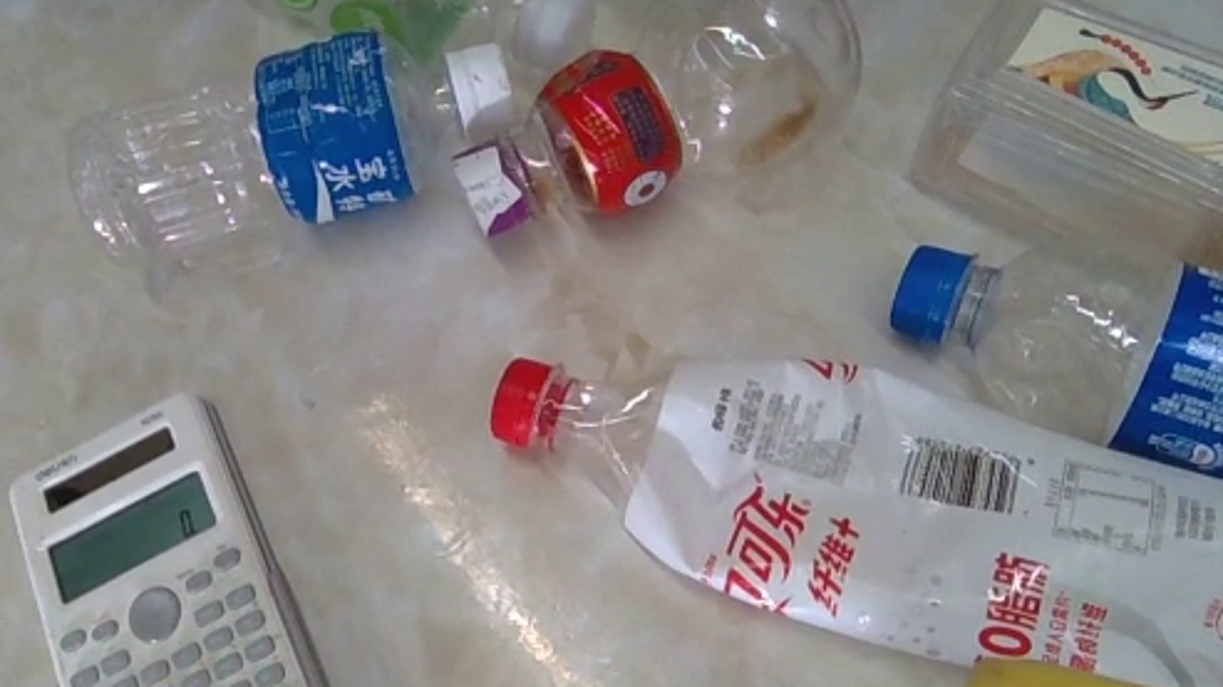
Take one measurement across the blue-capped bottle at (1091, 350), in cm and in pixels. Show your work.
Real span ≈ 5.4 cm
Edges: (1069, 433), (1117, 256)
Span in the image = √((1117 − 1069)² + (433 − 256)²) = 183 px
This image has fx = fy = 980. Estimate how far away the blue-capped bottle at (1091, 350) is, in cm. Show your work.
Distance from the camera = focal length × real span ÷ span in the image = 980 × 5.4 ÷ 183 = 28.9 cm
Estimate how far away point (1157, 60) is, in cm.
29.0
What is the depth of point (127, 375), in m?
0.378
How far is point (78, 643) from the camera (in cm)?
32.4
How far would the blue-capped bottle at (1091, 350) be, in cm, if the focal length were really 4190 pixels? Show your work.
Distance from the camera = focal length × real span ÷ span in the image = 4190 × 5.4 ÷ 183 = 123.6 cm
